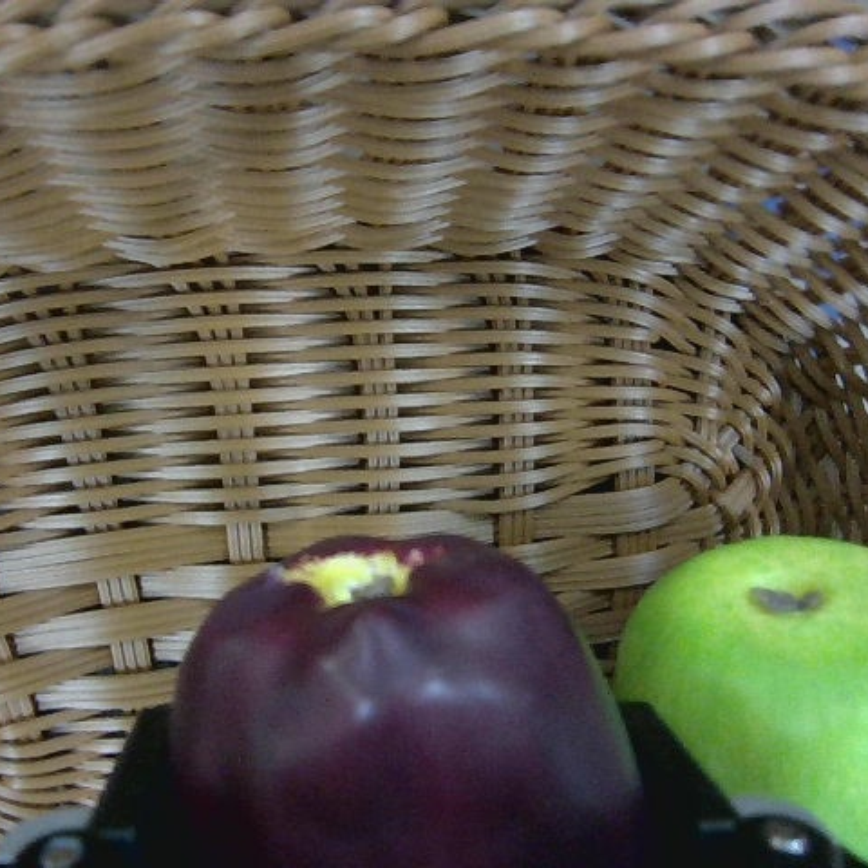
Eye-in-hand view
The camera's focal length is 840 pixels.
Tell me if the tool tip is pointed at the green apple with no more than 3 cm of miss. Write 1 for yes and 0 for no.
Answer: 0
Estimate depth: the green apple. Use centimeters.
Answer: 17.1 cm
